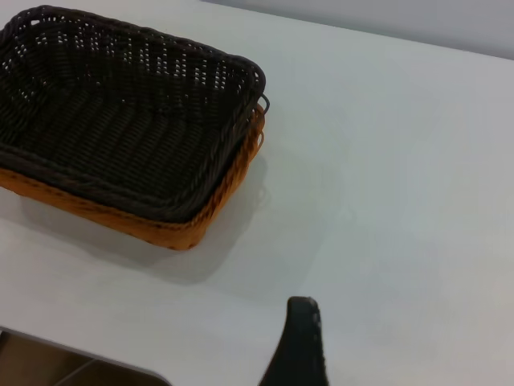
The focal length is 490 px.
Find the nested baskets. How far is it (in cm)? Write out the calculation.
Pixel: (121, 121)
Edges: (88, 218), (150, 29)
Size in pixels = √((150 - 88)² + (218 - 29)²) = 199 px
True size ≈ 23.1 cm
Depth = focal length × true size / size in pixels = 490 × 23.1 / 199 = 56.9 cm
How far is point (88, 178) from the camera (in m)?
0.469
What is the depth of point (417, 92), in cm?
67.8
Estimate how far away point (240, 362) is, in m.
0.473
